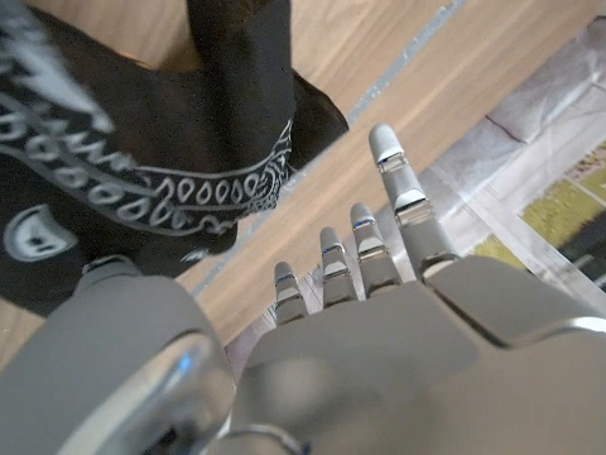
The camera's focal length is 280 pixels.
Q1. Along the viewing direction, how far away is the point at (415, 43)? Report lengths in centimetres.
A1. 28.5

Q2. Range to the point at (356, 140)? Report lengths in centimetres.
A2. 35.5

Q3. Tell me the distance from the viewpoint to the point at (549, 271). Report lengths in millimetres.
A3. 402

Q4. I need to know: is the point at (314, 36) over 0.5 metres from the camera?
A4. no

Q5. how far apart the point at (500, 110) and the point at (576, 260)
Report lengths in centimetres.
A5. 23.6

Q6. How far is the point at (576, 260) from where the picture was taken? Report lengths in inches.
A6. 15.1

